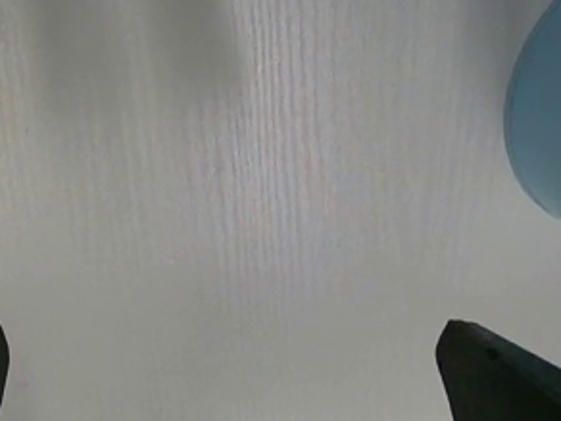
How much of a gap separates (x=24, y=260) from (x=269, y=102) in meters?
0.100

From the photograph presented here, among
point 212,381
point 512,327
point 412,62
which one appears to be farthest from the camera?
point 512,327

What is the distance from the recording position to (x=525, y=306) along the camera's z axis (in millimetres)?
308

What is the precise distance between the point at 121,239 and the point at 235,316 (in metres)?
0.053

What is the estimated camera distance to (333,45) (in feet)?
0.809

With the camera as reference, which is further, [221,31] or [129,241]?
[129,241]

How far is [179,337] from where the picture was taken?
0.278 meters

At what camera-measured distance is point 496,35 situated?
0.258m

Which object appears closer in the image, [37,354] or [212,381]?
[37,354]

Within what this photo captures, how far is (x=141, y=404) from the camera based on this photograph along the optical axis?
0.940ft

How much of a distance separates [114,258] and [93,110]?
0.053 m

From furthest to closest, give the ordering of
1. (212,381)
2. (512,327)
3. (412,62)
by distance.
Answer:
1. (512,327)
2. (212,381)
3. (412,62)

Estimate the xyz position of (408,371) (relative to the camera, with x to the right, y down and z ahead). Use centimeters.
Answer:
(5.2, 6.6, 30.8)

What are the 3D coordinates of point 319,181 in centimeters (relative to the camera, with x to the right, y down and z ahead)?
(1.3, -1.0, 26.5)

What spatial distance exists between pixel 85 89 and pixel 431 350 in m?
0.171

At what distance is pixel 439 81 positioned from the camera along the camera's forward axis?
0.260 m

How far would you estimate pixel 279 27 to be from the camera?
0.789 feet

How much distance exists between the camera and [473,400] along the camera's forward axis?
0.439 feet

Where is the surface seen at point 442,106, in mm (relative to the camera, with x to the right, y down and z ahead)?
(56, -36, 264)

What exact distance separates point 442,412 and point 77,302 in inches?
6.39

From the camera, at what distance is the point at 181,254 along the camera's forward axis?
0.265 metres

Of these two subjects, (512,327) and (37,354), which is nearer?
(37,354)

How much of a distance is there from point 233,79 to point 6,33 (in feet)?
0.233
